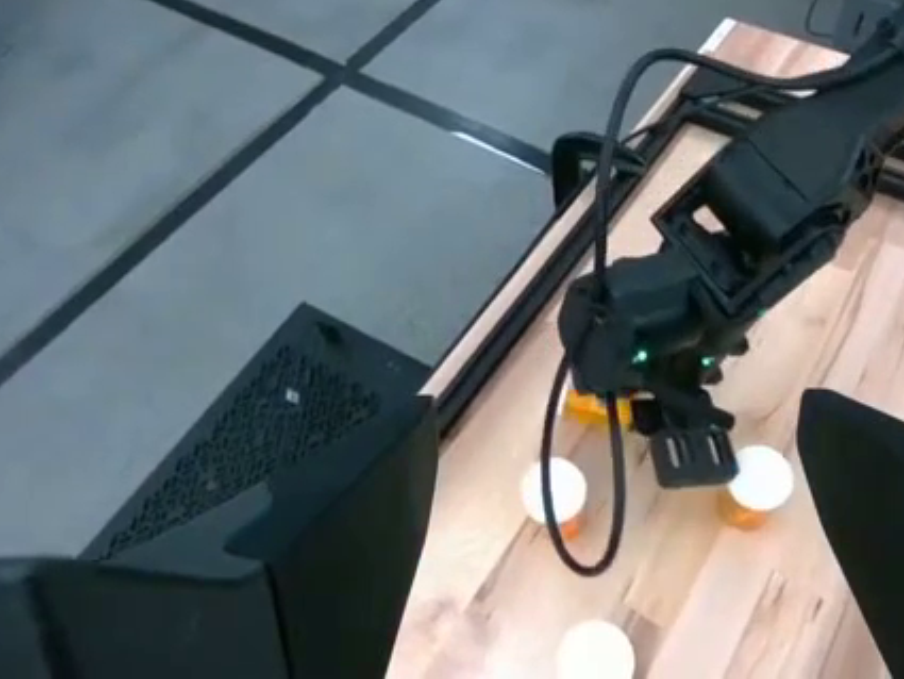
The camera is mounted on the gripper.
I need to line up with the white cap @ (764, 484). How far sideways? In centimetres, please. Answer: Right 13.4 cm
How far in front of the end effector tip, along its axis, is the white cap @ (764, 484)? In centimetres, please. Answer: ~30.2 cm
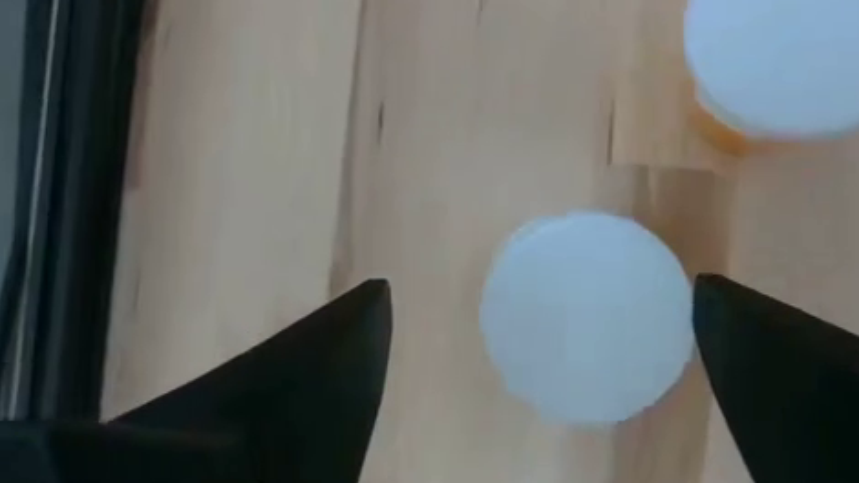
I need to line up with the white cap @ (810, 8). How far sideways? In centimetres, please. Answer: Right 5.3 cm
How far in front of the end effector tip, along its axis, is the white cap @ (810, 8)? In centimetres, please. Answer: ~2.4 cm
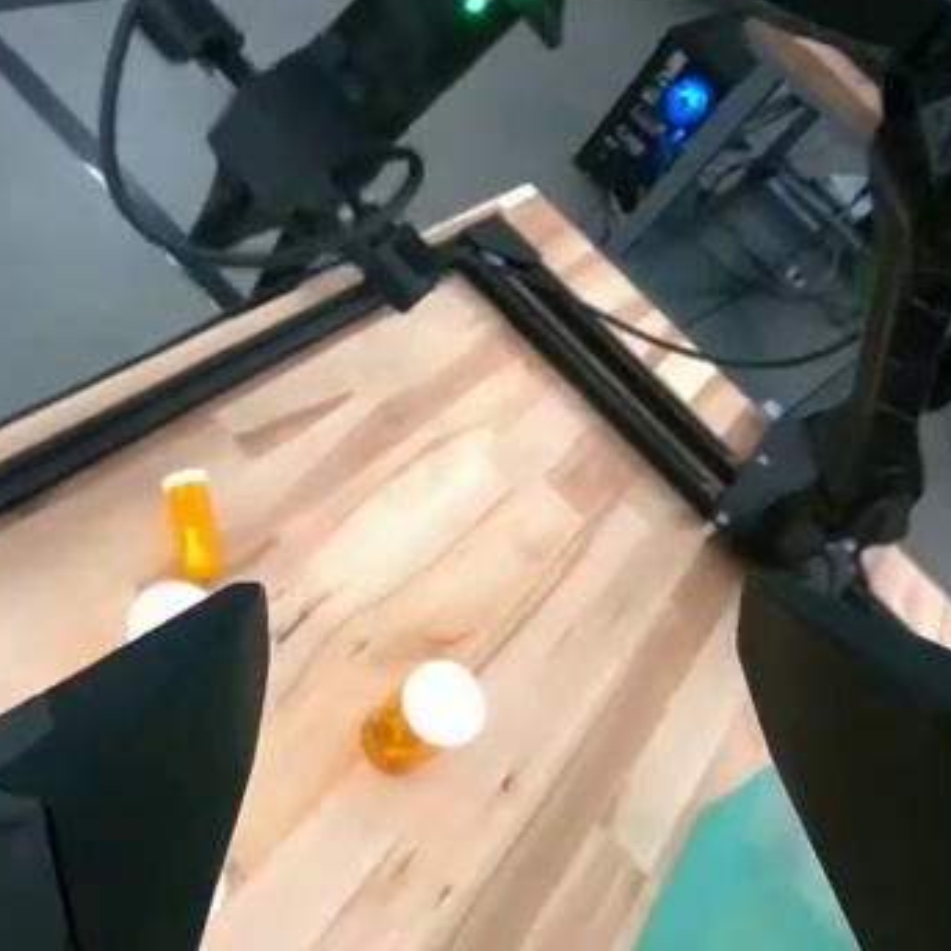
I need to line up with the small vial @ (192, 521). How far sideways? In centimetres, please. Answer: Left 13.9 cm
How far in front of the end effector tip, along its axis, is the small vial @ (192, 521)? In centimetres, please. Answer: ~36.9 cm
